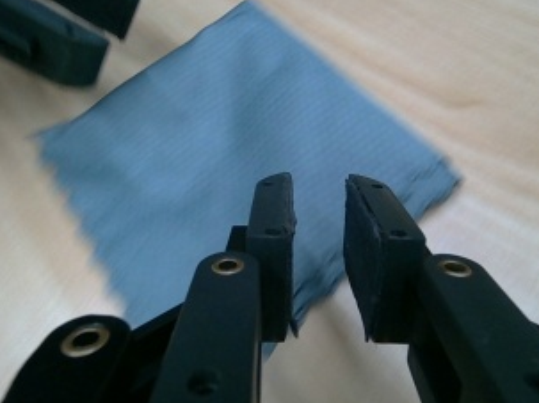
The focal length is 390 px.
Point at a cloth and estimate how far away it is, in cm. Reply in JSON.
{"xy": [239, 112], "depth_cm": 16.9}
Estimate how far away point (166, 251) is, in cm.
13.9
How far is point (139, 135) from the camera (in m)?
0.167
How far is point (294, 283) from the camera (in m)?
0.128
